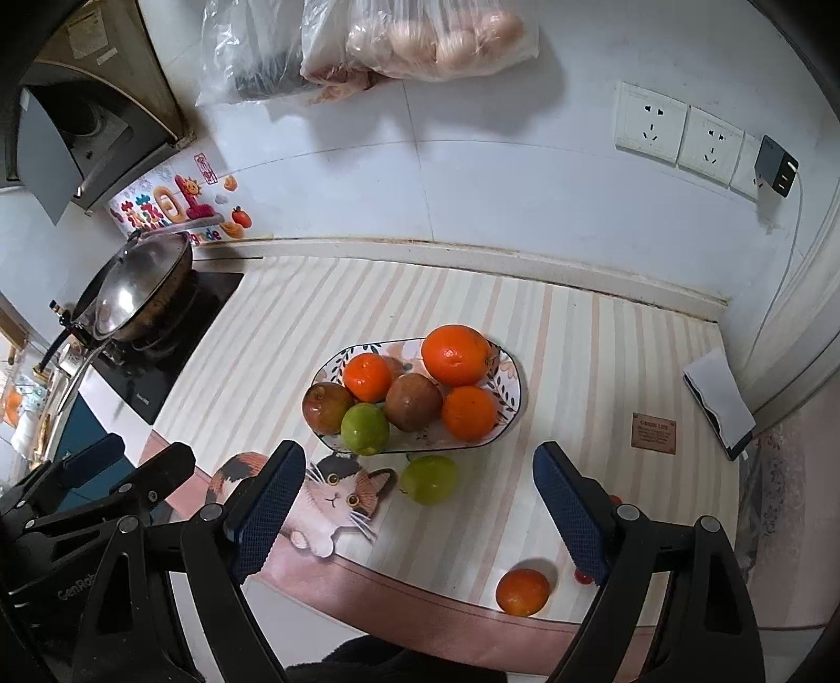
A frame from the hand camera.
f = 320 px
Which side of the brown label near [651, 432], left or right in the image, would need padding to protect it from a sideways knock against the green fruit near [366, 430]?
A. left
B. right
Answer: A. left
Which way in the image should the brown label near [651, 432] be dragged so it ends up nearer the green fruit near [366, 430], left or right?
A. right
B. left
Answer: B. left
